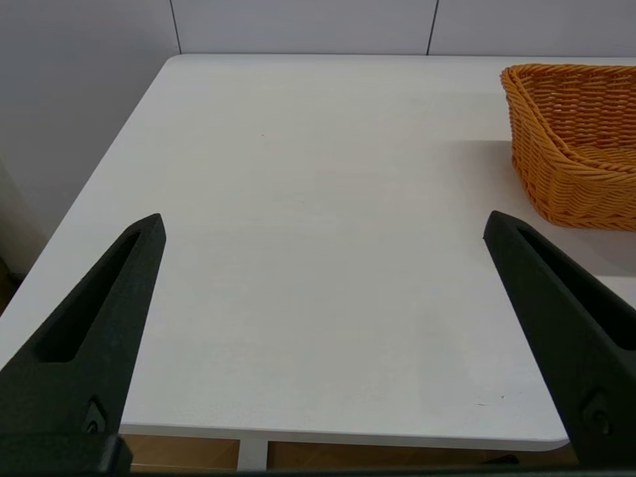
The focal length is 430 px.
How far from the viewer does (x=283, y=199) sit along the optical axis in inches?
16.68

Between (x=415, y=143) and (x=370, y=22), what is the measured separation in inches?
10.64

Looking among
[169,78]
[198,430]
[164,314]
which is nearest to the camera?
[198,430]

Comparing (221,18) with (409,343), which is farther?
(221,18)

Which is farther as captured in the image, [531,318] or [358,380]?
[358,380]

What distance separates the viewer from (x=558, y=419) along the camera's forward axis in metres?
0.28

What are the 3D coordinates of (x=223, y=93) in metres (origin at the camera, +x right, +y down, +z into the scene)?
(-0.130, -0.198, 0.582)

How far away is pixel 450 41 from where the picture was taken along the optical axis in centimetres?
68.9

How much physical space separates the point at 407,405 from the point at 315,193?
226mm

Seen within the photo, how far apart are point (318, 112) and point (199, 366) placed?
1.221ft

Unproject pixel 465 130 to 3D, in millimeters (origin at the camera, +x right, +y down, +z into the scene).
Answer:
(180, -132, 532)

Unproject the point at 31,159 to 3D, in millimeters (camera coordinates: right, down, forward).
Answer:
(-571, -158, 822)

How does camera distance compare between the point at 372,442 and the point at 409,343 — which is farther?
the point at 409,343

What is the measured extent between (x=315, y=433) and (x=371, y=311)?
0.10 meters

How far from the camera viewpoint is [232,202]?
419 mm

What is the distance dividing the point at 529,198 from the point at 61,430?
1.500 ft

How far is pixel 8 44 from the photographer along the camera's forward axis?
664mm

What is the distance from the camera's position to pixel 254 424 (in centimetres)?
26.5

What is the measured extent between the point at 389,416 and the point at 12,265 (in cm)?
123.3

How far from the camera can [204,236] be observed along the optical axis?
0.38 meters

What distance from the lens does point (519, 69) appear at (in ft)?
1.47

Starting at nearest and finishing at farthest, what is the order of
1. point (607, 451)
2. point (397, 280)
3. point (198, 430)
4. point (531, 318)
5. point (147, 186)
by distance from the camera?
point (607, 451) → point (531, 318) → point (198, 430) → point (397, 280) → point (147, 186)

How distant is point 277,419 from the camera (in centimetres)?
26.8
